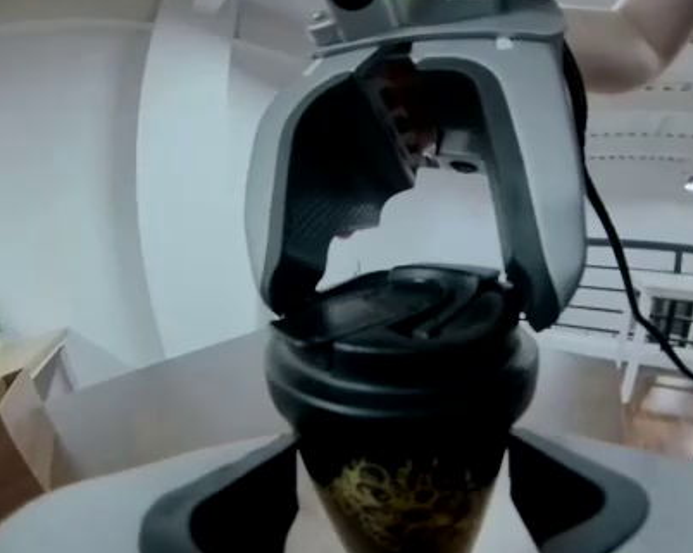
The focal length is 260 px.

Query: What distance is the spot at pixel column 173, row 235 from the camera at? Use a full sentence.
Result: The camera is 4.5 ft from the spot at pixel column 173, row 235.
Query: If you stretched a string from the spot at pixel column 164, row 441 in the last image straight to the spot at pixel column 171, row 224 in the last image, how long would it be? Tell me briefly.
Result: It's about 4.6 ft.
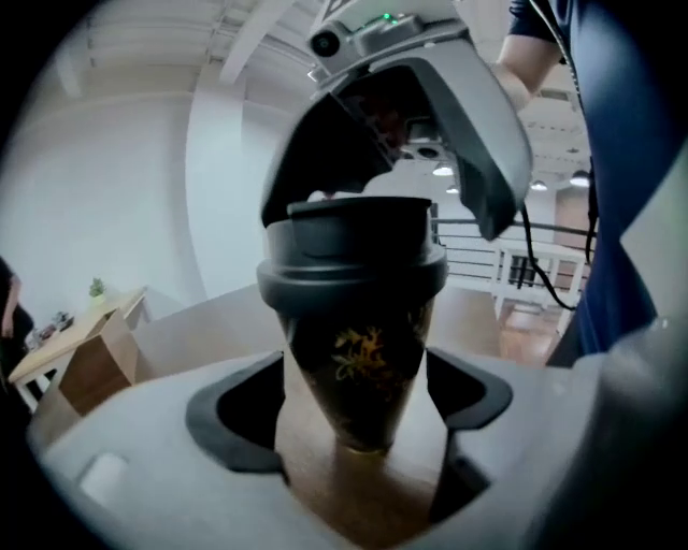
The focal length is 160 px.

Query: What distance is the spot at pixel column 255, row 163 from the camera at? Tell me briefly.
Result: Somewhere near 4.8 ft.
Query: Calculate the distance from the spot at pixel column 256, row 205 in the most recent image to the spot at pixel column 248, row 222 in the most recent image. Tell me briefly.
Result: ~0.7 ft
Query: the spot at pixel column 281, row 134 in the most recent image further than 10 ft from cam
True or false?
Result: False
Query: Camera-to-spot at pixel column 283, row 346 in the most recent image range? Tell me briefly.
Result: About 0.9 ft from the camera.
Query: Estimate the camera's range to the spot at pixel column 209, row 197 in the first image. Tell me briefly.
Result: 4.8 ft.
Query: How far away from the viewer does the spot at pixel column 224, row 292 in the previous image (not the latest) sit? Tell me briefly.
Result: Looks like 5.2 ft.
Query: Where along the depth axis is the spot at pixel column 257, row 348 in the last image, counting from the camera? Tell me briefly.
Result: About 0.8 ft.
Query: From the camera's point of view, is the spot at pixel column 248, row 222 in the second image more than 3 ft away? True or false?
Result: True
